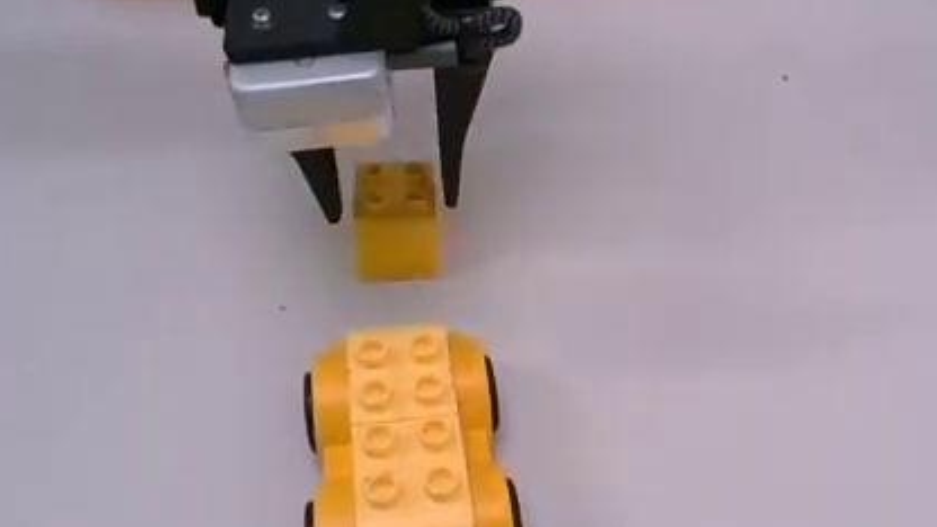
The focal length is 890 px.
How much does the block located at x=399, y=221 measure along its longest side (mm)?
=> 49
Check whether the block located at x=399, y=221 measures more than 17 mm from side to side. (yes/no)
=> Yes
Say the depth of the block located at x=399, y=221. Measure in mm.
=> 339
